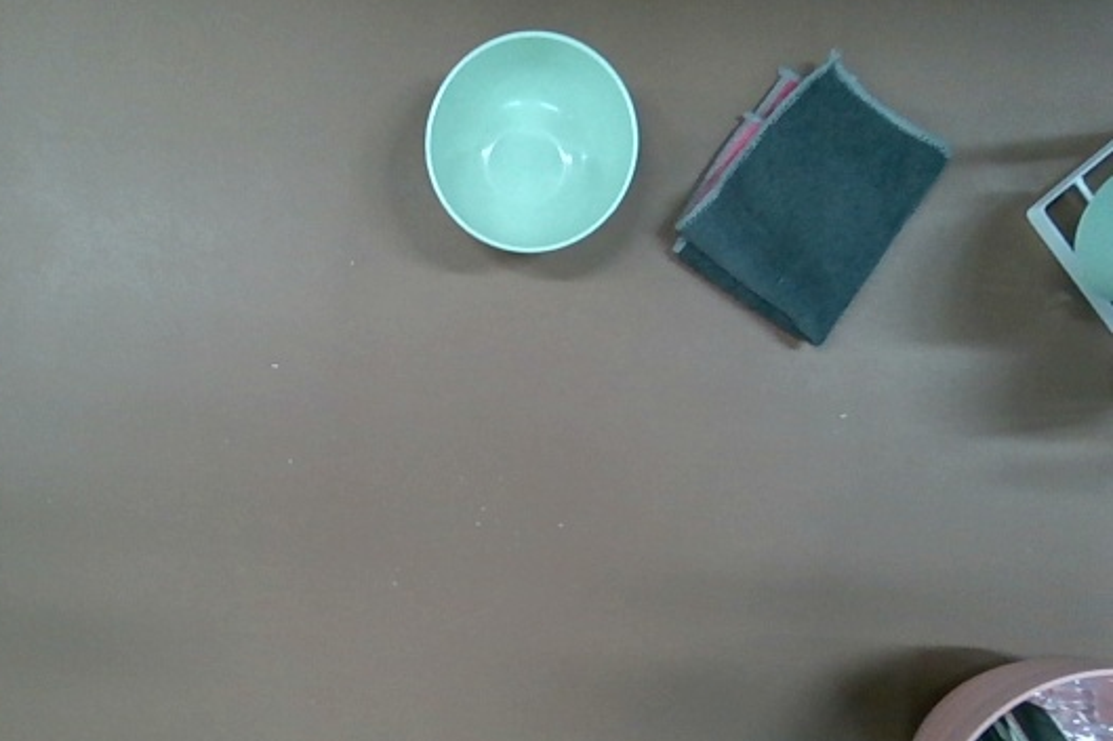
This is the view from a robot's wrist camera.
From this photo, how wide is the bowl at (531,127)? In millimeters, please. It measures about 121 mm.
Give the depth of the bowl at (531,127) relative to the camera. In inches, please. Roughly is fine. Roughly 19 in.
